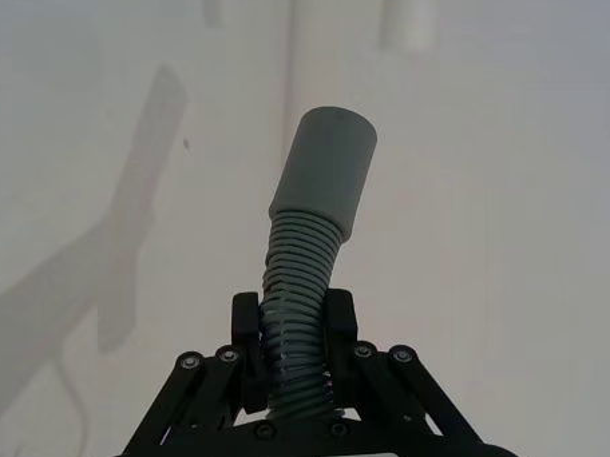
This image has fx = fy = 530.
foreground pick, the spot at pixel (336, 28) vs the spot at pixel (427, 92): the spot at pixel (336, 28)
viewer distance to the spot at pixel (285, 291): 157 mm
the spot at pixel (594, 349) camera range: 356 mm
